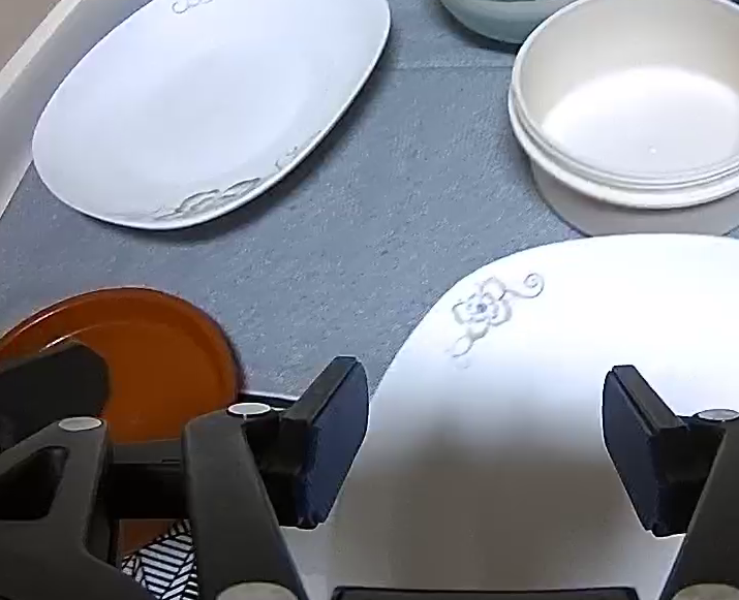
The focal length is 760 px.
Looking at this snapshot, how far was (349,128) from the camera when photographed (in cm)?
39.7

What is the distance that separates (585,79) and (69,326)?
0.914ft

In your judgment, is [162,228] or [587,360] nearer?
[587,360]

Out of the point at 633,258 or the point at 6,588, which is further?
the point at 633,258

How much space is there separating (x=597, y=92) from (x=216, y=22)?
0.252m

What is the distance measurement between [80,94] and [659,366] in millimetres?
369

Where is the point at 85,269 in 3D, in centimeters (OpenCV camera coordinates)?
(-15.3, -1.3, 39.6)

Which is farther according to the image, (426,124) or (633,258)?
(426,124)

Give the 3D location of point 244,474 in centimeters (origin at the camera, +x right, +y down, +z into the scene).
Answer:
(-1.4, 2.0, 8.5)

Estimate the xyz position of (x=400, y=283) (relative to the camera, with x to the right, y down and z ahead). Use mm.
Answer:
(13, -7, 337)

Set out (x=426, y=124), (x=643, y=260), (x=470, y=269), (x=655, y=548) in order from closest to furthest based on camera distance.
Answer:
1. (x=655, y=548)
2. (x=643, y=260)
3. (x=470, y=269)
4. (x=426, y=124)

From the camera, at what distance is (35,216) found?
42.4 centimetres

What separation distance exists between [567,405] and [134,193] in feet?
0.820

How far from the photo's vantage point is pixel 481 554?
25.4 cm

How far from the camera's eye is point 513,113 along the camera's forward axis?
12.27 inches

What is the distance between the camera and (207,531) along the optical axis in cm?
7.3

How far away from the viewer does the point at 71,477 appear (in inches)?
3.16

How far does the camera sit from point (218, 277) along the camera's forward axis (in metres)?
0.367

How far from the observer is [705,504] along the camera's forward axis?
0.073 metres

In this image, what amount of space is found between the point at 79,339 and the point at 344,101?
174 mm

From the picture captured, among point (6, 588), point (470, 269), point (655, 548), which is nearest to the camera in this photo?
point (6, 588)

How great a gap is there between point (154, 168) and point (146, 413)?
5.91 inches

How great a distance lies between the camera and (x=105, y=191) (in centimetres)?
39.8
